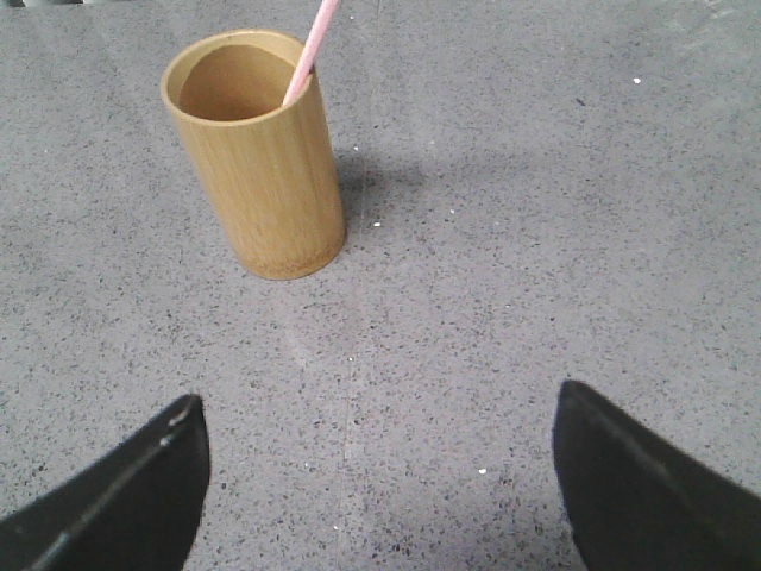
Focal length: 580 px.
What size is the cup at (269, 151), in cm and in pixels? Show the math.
Physical size ~ 14.7 cm
Edge pixels: (216, 36), (322, 266)
Size in the image = sqrt((322 - 216)**2 + (266 - 36)**2) = 253 px
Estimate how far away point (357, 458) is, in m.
0.310
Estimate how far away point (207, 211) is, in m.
0.426
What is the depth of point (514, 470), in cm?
30.1
